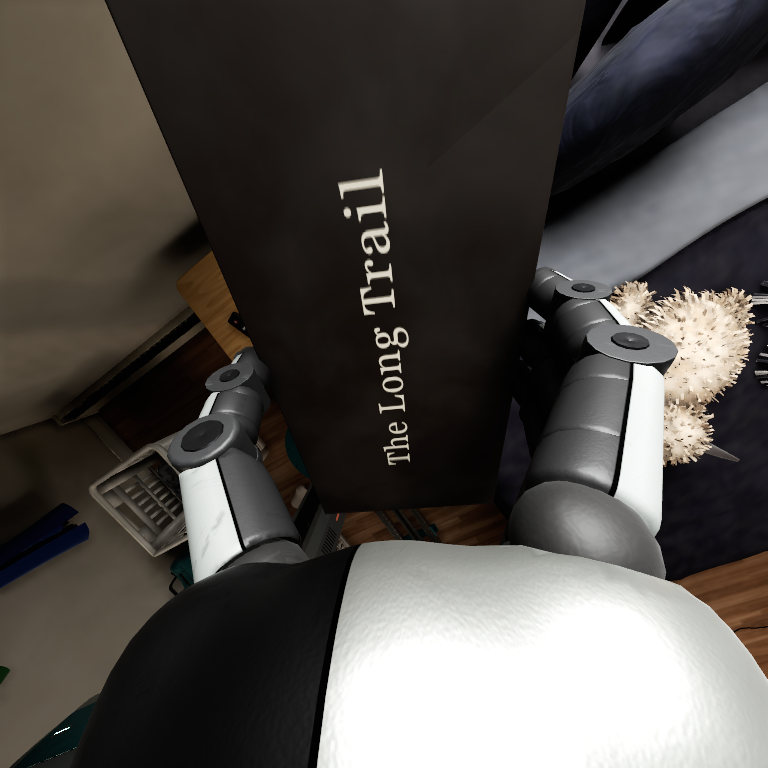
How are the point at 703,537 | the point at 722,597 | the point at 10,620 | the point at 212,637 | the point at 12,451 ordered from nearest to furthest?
the point at 212,637
the point at 703,537
the point at 10,620
the point at 12,451
the point at 722,597

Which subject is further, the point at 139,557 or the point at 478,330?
the point at 139,557

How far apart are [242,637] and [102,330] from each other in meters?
1.49

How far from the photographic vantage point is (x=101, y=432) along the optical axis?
1.72 metres

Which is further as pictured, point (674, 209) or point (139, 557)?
point (139, 557)

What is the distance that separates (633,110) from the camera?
405mm

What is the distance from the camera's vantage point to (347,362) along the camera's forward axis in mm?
128

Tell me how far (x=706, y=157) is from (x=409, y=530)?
6.396ft

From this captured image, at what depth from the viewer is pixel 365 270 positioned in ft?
0.35

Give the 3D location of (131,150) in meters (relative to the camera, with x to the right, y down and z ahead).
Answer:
(-0.494, -0.457, 0.542)

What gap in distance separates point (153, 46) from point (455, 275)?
106 mm

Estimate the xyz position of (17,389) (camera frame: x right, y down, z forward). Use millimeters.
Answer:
(-1431, 21, 1080)

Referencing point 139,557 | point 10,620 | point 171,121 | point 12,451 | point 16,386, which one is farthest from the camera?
point 139,557

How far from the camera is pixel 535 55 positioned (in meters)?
0.07

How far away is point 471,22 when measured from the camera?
7.1 centimetres

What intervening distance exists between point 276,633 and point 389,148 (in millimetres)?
114

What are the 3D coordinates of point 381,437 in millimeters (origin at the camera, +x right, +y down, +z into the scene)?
(-1, 30, 156)

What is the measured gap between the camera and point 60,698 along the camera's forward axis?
3.741 feet

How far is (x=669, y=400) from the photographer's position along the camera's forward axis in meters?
0.69

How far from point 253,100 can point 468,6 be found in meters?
0.06

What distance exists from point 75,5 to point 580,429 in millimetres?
712

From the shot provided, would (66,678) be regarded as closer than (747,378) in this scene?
No

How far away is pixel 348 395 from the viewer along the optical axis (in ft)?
0.46
